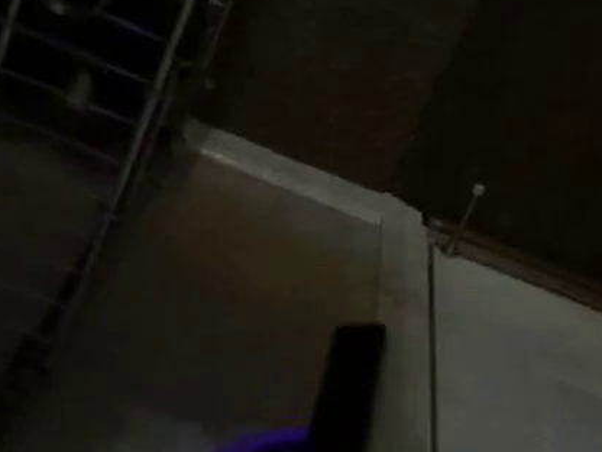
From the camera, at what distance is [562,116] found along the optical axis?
2.760 feet

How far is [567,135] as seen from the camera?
2.779 ft

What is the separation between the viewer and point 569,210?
0.872 m

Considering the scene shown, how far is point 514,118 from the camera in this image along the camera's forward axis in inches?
33.37

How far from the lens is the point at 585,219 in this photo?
2.862 feet

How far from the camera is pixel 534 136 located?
2.795 feet

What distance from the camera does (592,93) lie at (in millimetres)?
831

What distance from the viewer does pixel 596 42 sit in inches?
32.12
